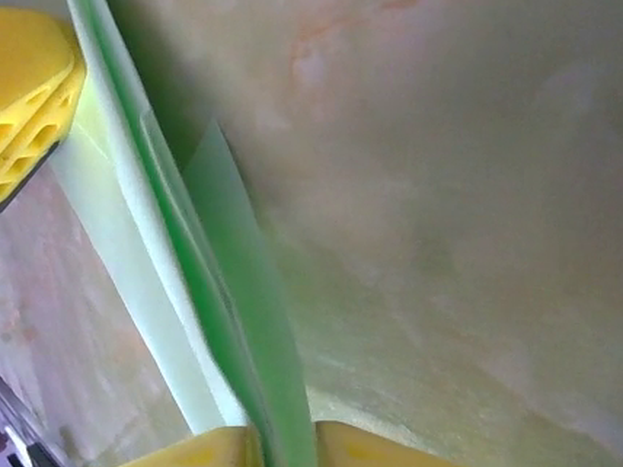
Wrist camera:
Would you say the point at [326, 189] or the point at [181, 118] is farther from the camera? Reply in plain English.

Given the point at [326, 189] and the point at [181, 118], the farther one from the lens is the point at [181, 118].

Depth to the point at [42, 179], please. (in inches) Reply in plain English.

Relative to the camera, the point at [42, 179] sits at a depth of 8.2 in.

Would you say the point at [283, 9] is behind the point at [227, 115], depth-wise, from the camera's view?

No

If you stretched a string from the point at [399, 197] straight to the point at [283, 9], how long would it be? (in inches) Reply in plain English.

Taking depth into account, the point at [399, 197] and the point at [283, 9] are 1.3 in apart.

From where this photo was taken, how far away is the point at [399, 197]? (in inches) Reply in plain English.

The point at [399, 197] sits 3.2 in from the camera.

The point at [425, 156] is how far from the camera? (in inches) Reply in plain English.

From the viewpoint of this photo, the point at [425, 156] is 3.0 in away.

